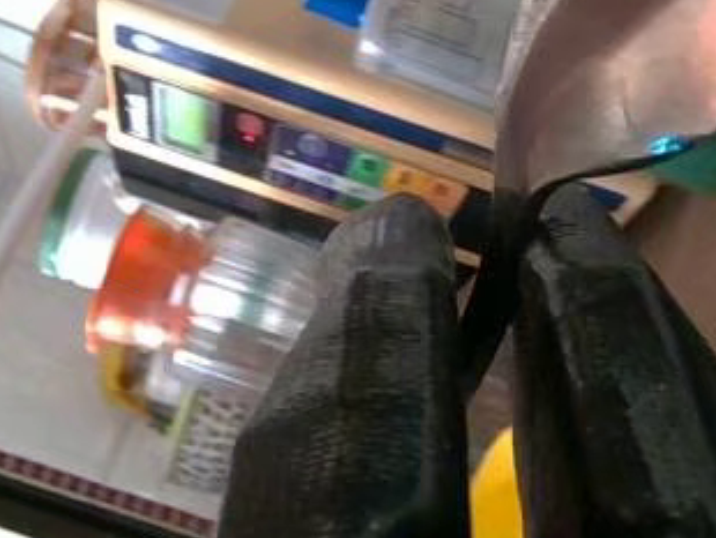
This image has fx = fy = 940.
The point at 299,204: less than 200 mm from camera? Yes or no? No
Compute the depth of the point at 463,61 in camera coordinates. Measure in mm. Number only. 351
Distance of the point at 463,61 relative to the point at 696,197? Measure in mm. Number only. 134
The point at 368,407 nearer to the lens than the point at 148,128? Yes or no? Yes
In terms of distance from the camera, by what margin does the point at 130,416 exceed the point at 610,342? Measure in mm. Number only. 899
